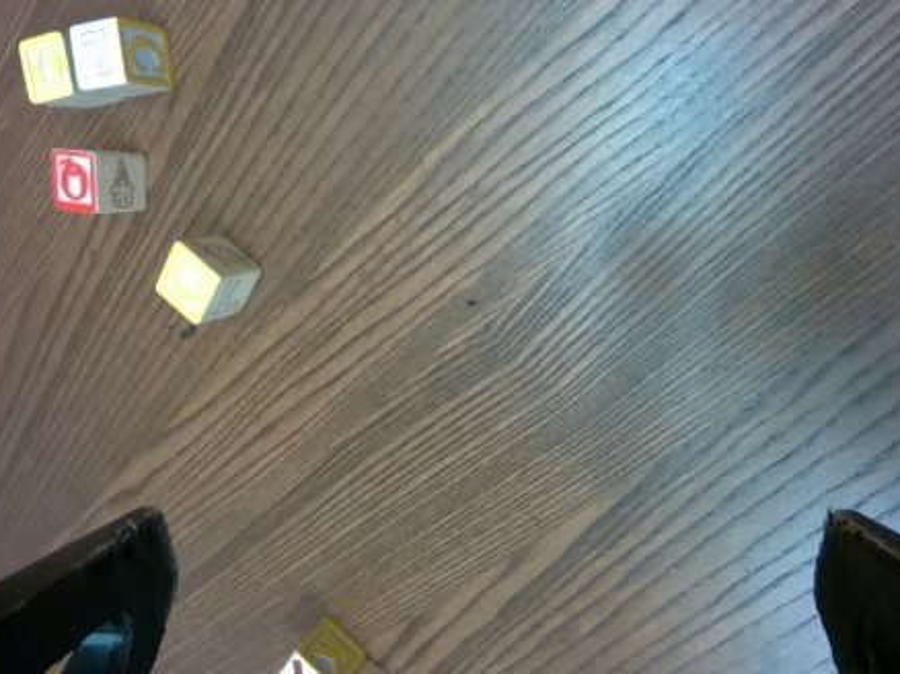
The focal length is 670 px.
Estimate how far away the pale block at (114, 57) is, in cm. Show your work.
Physical span: about 4.1 cm
Edge pixels: (75, 63), (166, 50)
Span in the image = sqrt((166 - 75)^2 + (63 - 50)^2) = 92 px
Depth = focal length * physical span / span in the image = 670 * 4.1 / 92 = 29.9 cm
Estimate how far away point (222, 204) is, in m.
0.335
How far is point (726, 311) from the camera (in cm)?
25.9
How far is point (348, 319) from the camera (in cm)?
32.1
